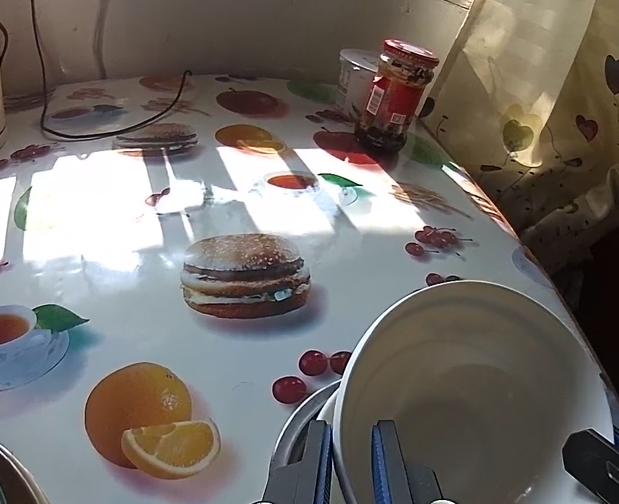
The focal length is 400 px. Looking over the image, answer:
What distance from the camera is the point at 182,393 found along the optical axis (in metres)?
0.21

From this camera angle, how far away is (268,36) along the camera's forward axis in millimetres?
565

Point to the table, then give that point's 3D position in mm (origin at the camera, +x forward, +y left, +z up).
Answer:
(140, 257), at (279, 124, 0)

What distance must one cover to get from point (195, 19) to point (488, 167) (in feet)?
1.66

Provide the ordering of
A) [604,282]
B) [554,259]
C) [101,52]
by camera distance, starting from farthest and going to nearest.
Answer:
[604,282]
[554,259]
[101,52]

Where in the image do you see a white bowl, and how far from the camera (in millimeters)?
[469,402], 150 millimeters

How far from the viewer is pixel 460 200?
437mm

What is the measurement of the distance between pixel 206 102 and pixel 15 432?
1.430 ft

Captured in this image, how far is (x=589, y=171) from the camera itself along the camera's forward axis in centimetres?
56.4

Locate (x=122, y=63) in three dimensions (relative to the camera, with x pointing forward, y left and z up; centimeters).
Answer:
(52.1, 28.5, 29.9)

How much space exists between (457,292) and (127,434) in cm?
18.1

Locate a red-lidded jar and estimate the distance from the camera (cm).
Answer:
(396, 93), 42.3 cm

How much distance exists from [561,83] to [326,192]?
1.329ft

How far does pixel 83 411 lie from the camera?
0.618 feet

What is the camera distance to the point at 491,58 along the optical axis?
52.7 centimetres

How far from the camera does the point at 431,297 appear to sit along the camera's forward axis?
140mm

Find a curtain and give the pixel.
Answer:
(567, 87)

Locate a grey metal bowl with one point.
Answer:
(296, 425)

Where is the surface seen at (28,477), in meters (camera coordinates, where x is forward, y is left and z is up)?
(0.133, 0.137, -0.095)

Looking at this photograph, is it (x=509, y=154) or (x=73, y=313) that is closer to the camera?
(x=73, y=313)

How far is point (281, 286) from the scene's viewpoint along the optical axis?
28.6cm

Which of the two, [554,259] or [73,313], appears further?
[554,259]
